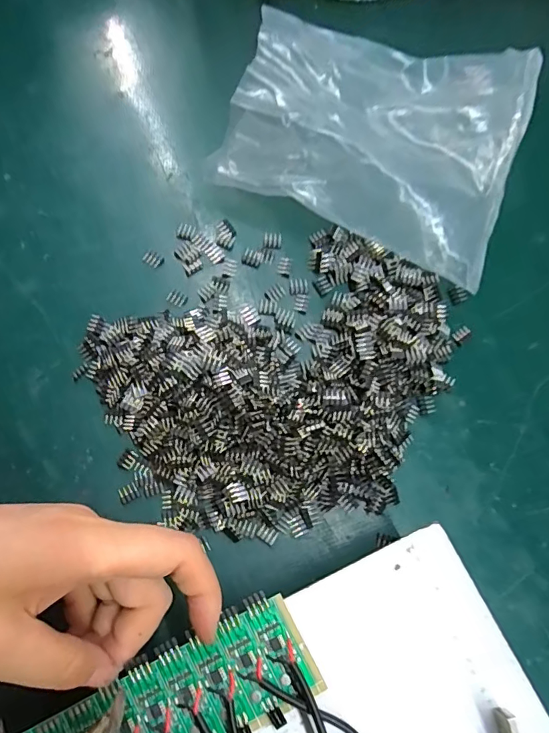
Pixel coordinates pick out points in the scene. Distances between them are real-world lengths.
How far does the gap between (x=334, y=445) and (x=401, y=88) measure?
0.684 ft

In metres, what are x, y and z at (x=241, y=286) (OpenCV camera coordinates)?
(-0.019, -0.041, 0.271)

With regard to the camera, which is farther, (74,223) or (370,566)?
(74,223)

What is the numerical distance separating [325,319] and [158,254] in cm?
9.8

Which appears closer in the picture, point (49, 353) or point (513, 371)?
point (49, 353)

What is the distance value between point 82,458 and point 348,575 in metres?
0.139

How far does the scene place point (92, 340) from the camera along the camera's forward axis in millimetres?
246

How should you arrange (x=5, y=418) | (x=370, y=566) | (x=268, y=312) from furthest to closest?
1. (x=268, y=312)
2. (x=5, y=418)
3. (x=370, y=566)

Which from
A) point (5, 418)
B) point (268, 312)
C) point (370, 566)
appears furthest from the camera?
point (268, 312)

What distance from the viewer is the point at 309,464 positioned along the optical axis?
23.0cm

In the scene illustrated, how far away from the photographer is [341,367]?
253mm

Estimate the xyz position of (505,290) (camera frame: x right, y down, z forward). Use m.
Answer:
(0.124, -0.038, 0.290)

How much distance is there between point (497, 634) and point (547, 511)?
82mm

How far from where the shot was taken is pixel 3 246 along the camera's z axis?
25.8cm

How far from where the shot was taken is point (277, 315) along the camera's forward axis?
0.268 metres

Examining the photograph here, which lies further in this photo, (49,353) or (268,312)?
(268,312)

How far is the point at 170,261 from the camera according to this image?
271 millimetres

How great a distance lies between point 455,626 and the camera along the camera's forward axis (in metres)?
0.193

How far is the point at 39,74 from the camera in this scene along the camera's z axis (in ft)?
1.008

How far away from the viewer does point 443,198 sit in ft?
0.864

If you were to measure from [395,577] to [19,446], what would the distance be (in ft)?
0.620

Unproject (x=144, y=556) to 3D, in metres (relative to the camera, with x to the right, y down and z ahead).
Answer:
(-0.045, 0.066, 0.154)
